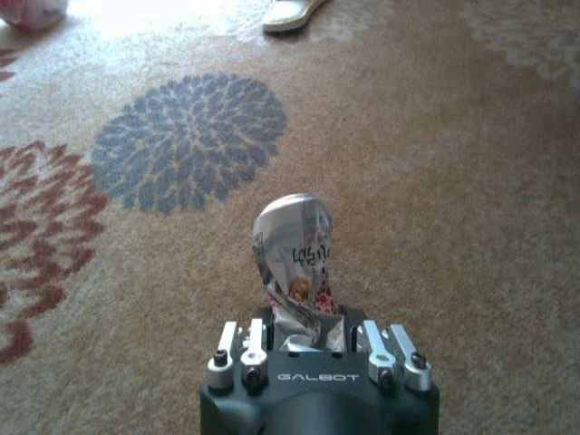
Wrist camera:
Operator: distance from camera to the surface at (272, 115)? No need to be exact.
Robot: 39 cm.
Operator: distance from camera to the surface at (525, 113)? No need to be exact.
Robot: 36 cm.
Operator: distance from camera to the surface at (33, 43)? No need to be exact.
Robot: 59 cm.
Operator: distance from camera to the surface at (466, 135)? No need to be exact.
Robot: 34 cm.
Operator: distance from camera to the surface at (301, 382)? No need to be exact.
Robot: 12 cm.
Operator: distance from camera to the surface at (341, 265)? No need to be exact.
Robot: 25 cm.
